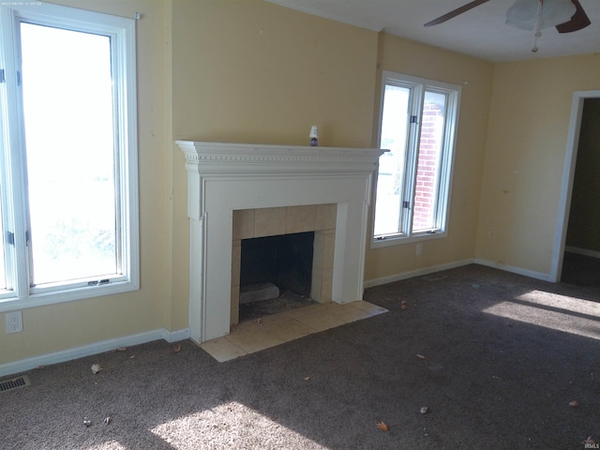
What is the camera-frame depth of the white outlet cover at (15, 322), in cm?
261.9
